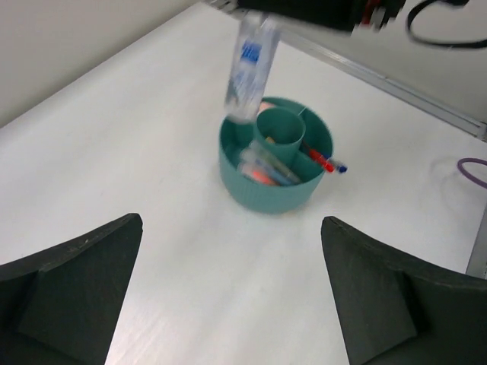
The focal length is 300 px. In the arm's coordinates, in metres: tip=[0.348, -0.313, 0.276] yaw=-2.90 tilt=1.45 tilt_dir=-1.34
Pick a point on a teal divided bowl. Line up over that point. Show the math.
Teal divided bowl: pixel (257, 197)
Where the gripper would land: (220, 312)
Offset right in the image ≈ 0.041 m
Offset up in the image ≈ 0.128 m
Image right, in the arm's axes = (cos(yaw), sin(yaw)) = (cos(-2.90), sin(-2.90)) = (-0.971, -0.239)
Image up, in the arm's axes = (-sin(yaw), cos(yaw)) = (0.239, -0.971)
Move = offset right × image right + offset up × image up = 0.041 × (-0.971, -0.239) + 0.128 × (0.239, -0.971) = (-0.009, -0.134) m
Goal = tip + move = (0.348, -0.313) + (-0.009, -0.134) = (0.339, -0.447) m
Length of the move = √((-0.009)² + (-0.134)²) = 0.134 m
Lined up to begin with (within 0.02 m)? 0.134 ≥ 0.02, so no
